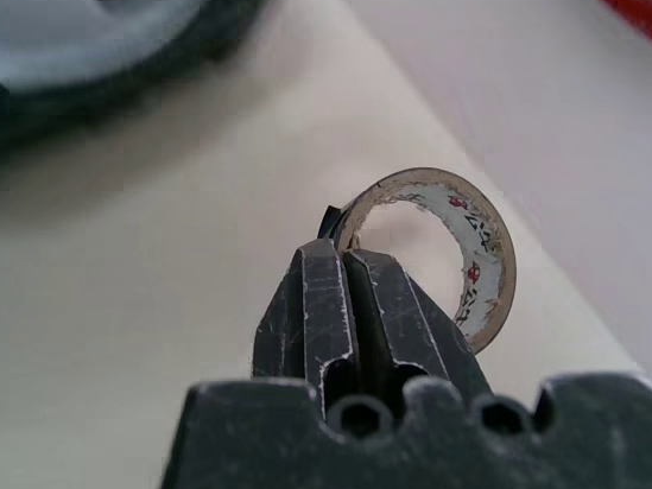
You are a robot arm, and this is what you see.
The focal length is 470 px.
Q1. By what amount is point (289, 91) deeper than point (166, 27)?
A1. 1.4 inches

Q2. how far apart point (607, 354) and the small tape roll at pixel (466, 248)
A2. 3.0 inches

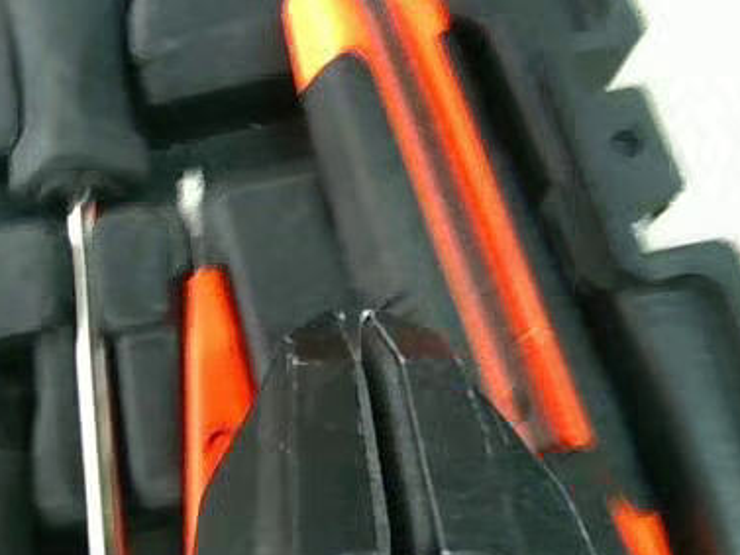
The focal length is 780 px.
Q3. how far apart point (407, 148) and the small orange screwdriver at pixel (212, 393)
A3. 1.8 inches

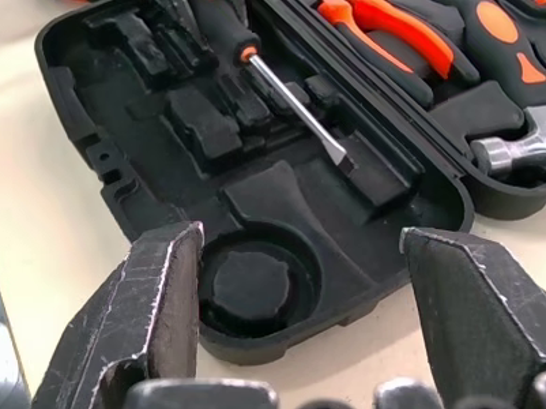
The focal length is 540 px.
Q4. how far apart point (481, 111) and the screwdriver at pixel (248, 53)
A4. 5.0 inches

